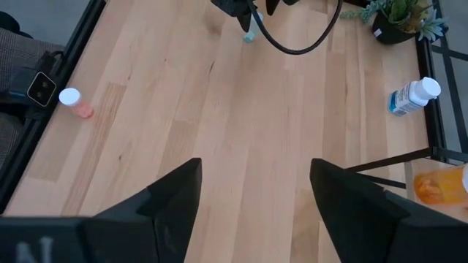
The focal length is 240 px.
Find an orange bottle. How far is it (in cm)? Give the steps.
Pixel: (439, 182)
Edges: (415, 190), (463, 185)
Size in pixels = √((463 − 415)² + (190 − 185)²) = 48 px
Physical size ≈ 5.3 cm
Distance from the camera = focal length × physical size ÷ size in pixels = 240 × 5.3 ÷ 48 = 26.5 cm
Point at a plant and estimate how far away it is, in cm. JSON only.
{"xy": [398, 14], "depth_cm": 49.8}
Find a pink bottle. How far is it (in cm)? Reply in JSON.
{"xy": [74, 102], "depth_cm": 33.5}
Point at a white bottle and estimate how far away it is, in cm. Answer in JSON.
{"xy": [413, 95], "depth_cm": 45.5}
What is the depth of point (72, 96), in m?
0.34
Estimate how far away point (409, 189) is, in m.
0.30
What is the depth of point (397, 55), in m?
0.57
